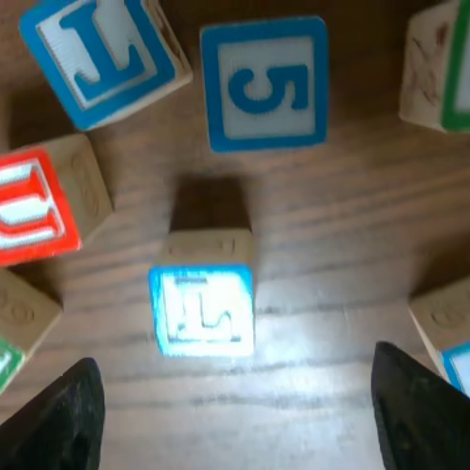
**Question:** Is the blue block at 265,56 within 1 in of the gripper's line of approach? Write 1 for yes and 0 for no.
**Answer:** 0

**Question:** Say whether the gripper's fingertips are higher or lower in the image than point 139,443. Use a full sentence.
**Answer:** In the image, the gripper's fingertips appear higher than point 139,443.

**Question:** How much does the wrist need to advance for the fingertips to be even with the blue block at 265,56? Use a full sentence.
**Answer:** Projected onto the approach axis, the distance from the fingertips to the blue block at 265,56 comes to 1.4 in.

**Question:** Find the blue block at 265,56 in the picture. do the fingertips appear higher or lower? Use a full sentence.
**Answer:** The fingertips are lower in the picture.

